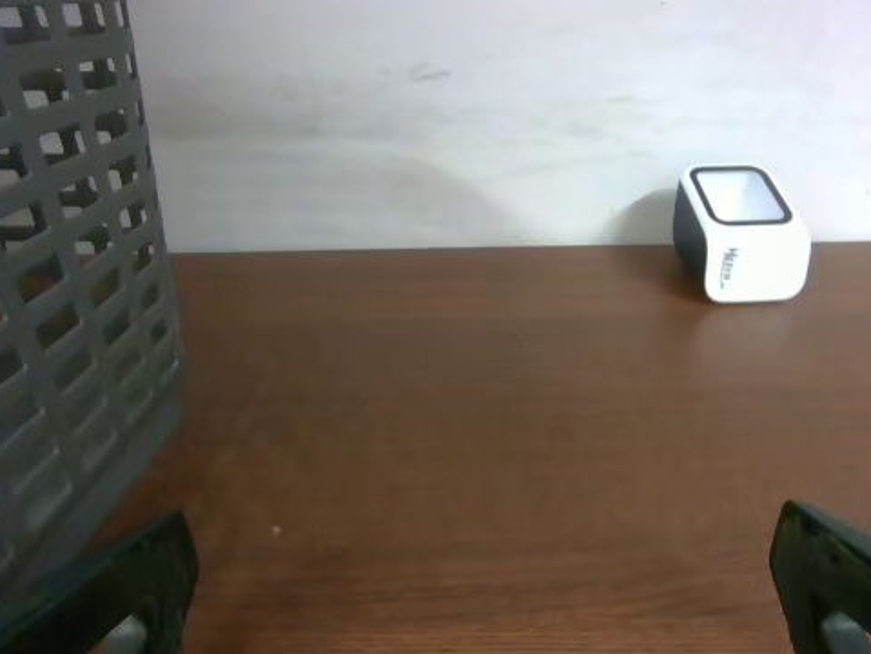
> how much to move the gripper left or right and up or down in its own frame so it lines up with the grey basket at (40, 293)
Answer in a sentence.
Shift 7.5 inches left and 0.9 inches down.
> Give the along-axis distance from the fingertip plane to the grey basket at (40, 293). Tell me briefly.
6.2 inches.
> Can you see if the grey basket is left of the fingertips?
Yes.
